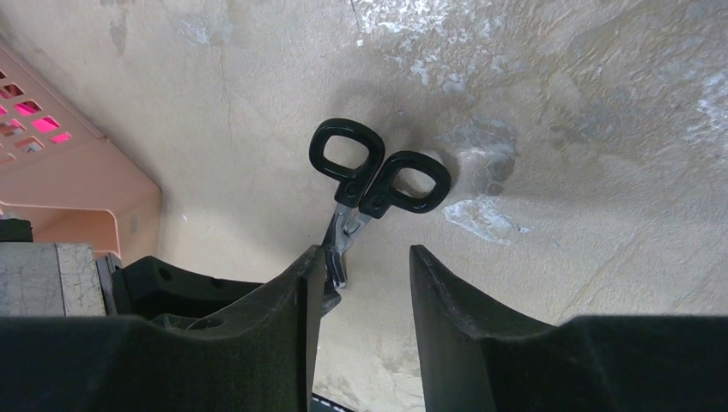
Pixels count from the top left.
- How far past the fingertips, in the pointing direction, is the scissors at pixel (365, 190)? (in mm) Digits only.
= 36
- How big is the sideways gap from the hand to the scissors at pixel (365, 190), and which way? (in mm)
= left 1
